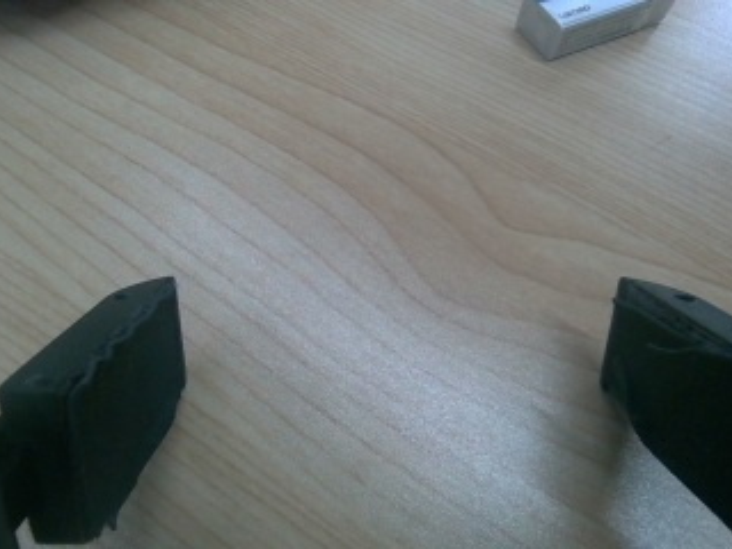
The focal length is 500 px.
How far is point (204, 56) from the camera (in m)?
0.146
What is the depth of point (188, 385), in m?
0.100
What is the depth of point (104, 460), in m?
0.064
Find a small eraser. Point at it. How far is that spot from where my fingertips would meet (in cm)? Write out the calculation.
Where the fingertips would meet: at (388, 312), depth ≈ 11.2 cm
Small eraser: at (563, 26), depth ≈ 13.4 cm
Ahead = object depth − fingertip depth = 13.4 − 11.2 = 2.2 cm
Right of the fingertips ≈ 5.0 cm
Down from the fingertips ≈ -7.6 cm
Distance = √(ahead² + right² + down²) = √(2.2² + 5.0² + (-7.6)²) = 9.4 cm
